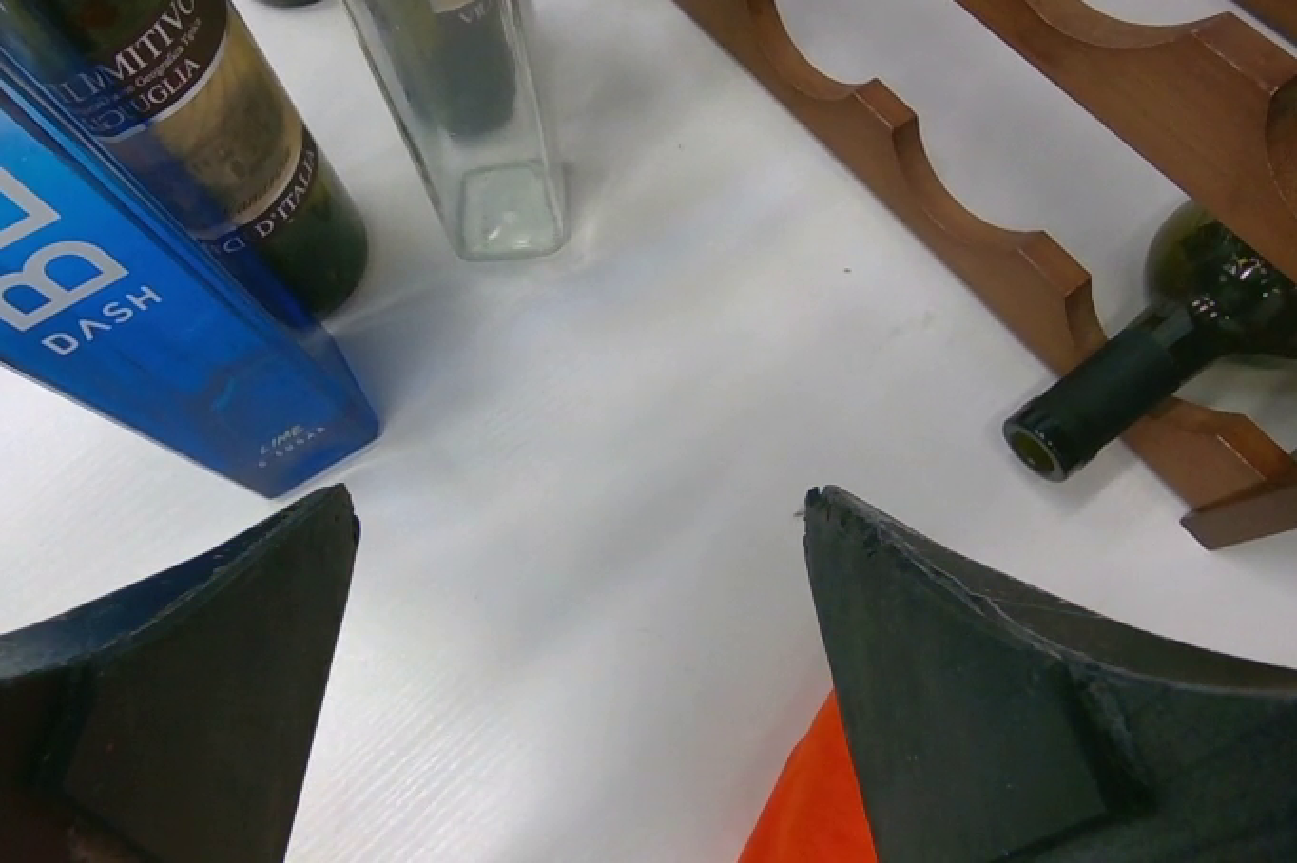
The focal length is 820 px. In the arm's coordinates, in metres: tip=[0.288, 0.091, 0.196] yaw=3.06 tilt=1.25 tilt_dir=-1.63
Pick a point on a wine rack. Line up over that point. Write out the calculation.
Wine rack: at (1191, 84)
Going straight down, the gripper lands at: (610, 618)
Offset right in the picture ≈ 0.164 m
Offset up in the picture ≈ 0.123 m
Picture right, in the arm's axes = (cos(yaw), sin(yaw)) = (cos(3.06), sin(3.06)) = (-0.997, 0.082)
Picture up, in the arm's axes = (-sin(yaw), cos(yaw)) = (-0.082, -0.997)
Move = offset right · picture right + offset up · picture up = 0.164 · (-0.997, 0.082) + 0.123 · (-0.082, -0.997) = (-0.174, -0.109) m
Goal = tip + move = (0.288, 0.091) + (-0.174, -0.109) = (0.114, -0.018) m
Length of the move = √((-0.174)² + (-0.109)²) = 0.205 m
Lined up before moving (within 0.02 m)? 0.205 ≥ 0.02, so no
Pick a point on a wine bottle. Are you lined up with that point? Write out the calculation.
Wine bottle: at (1231, 310)
Going straight down, the gripper lands at: (610, 618)
Offset right in the picture ≈ 0.226 m
Offset up in the picture ≈ 0.099 m
Picture right, in the arm's axes = (cos(yaw), sin(yaw)) = (cos(3.06), sin(3.06)) = (-0.997, 0.082)
Picture up, in the arm's axes = (-sin(yaw), cos(yaw)) = (-0.082, -0.997)
Move = offset right · picture right + offset up · picture up = 0.226 · (-0.997, 0.082) + 0.099 · (-0.082, -0.997) = (-0.233, -0.080) m
Goal = tip + move = (0.288, 0.091) + (-0.233, -0.080) = (0.055, 0.011) m
Length of the move = √((-0.233)² + (-0.080)²) = 0.246 m
Lined up (within 0.02 m)? 0.246 ≥ 0.02, so no
